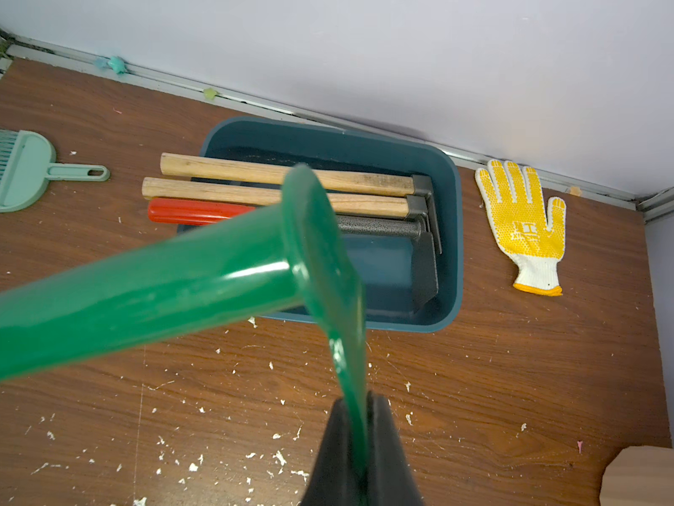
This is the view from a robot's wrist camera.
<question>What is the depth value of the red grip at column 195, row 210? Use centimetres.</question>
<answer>34.4 cm</answer>
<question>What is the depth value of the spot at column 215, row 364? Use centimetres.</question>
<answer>38.0 cm</answer>
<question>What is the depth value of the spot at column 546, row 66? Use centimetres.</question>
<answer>33.0 cm</answer>
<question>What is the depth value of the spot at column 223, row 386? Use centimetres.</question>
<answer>37.2 cm</answer>
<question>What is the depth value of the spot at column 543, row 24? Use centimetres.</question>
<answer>29.5 cm</answer>
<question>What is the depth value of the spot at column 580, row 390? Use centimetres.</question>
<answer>37.8 cm</answer>
